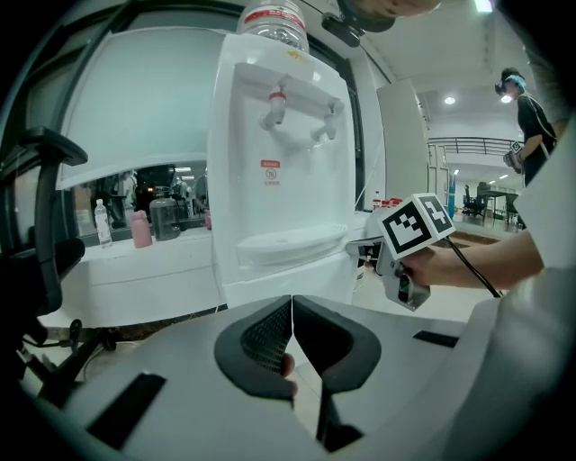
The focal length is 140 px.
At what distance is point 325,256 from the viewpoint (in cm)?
26.4

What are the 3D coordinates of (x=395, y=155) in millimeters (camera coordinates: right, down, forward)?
(1047, -715, 1027)

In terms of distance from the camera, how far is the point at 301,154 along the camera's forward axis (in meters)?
0.237

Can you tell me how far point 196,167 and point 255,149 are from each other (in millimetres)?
714

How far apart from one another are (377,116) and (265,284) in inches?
71.58

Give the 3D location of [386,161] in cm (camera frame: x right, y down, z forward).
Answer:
(99.3, -67.7, 111.6)

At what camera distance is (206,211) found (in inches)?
21.53

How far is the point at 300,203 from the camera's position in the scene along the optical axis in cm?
25.2

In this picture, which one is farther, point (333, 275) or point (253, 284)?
point (333, 275)

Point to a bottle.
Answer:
(273, 18)

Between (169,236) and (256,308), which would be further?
(169,236)

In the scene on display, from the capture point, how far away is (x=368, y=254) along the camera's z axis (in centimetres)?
21.6

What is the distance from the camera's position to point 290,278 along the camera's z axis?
0.745 ft

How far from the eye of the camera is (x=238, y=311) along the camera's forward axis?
0.078 metres

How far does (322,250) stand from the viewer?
24.1cm

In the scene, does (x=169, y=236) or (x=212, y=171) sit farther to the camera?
(x=169, y=236)

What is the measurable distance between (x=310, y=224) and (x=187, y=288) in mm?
498

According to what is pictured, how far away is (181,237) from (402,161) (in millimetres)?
1749
